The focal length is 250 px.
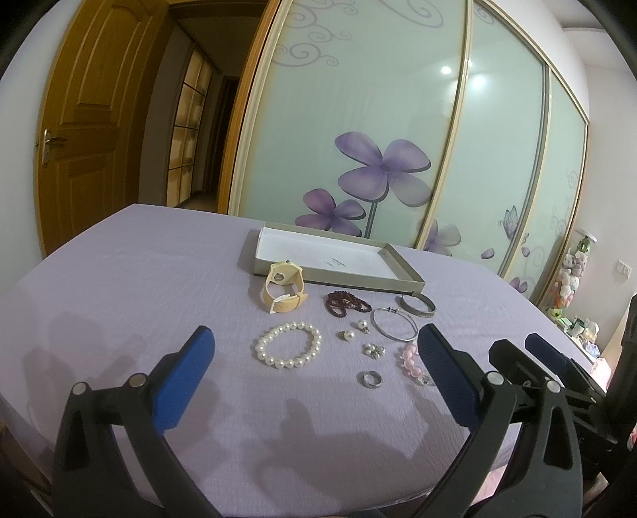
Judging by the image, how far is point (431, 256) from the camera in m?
0.665

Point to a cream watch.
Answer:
(284, 288)

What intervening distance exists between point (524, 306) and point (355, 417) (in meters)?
0.642

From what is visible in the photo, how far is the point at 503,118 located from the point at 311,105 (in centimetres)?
102.0

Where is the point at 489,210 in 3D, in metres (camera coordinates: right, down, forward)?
(0.934, -0.269, 1.076)

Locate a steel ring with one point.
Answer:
(371, 379)

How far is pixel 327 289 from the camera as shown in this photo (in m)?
0.367

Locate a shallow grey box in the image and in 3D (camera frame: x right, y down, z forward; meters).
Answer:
[402,266], at (0.176, 0.013, 0.488)

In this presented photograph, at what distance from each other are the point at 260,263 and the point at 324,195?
2.083 ft

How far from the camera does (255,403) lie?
17.1cm

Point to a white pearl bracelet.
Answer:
(288, 345)

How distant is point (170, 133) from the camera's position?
194.1 cm

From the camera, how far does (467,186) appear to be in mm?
991

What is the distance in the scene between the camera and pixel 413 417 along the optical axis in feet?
0.597

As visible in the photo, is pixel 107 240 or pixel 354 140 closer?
pixel 107 240

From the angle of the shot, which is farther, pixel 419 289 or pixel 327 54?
pixel 327 54

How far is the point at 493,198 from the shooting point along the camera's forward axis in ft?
3.432

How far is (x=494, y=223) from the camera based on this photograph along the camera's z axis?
44.16 inches

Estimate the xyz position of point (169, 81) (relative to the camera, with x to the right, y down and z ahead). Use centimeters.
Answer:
(-134.3, -161.7, 145.0)

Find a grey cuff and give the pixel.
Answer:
(418, 305)

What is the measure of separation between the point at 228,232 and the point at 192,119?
3.000m

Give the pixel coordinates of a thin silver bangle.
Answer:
[395, 324]
